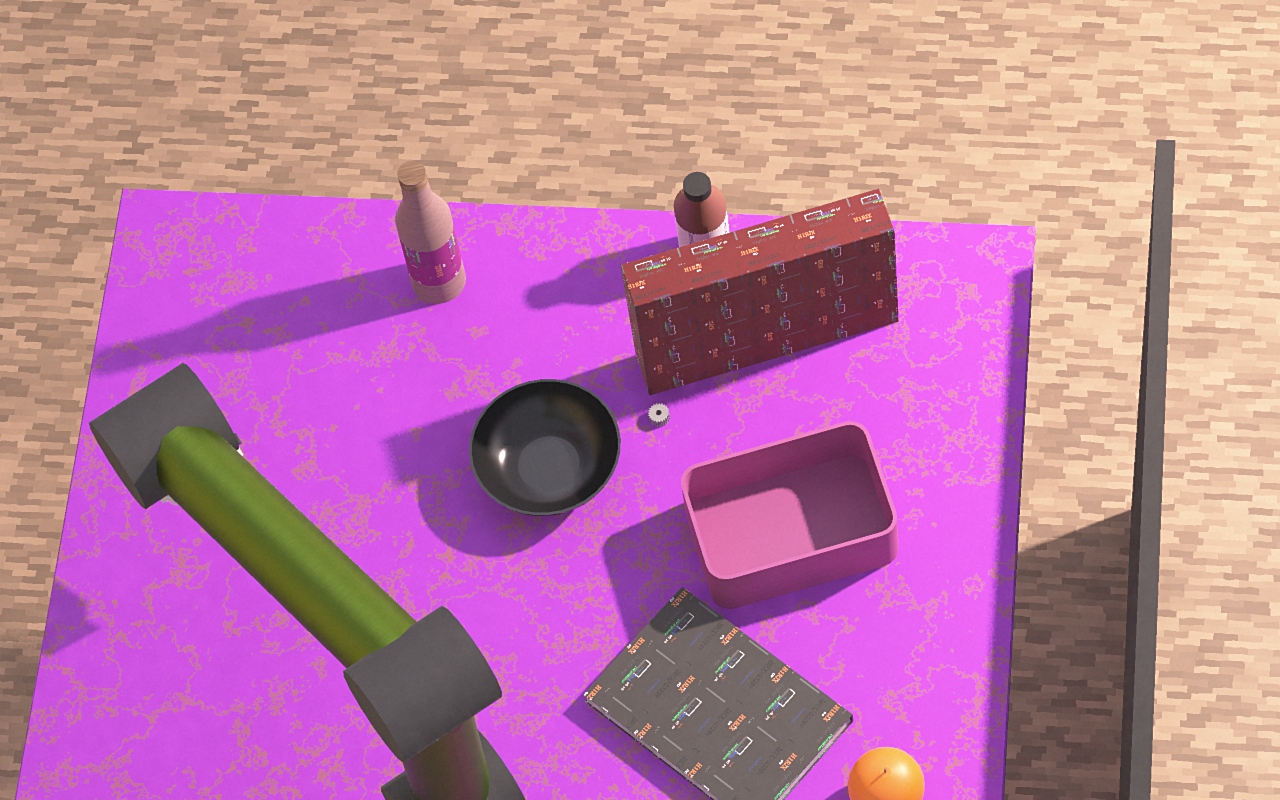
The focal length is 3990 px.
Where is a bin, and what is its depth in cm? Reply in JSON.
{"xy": [790, 514], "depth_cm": 421.6}
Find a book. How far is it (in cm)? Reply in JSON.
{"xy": [717, 705], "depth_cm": 410.4}
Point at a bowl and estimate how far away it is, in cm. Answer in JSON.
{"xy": [545, 447], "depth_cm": 427.5}
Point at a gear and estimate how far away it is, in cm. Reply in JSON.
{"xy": [659, 415], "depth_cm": 427.2}
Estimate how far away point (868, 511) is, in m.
4.21
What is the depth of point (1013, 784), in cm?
482.7
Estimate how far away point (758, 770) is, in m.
4.07
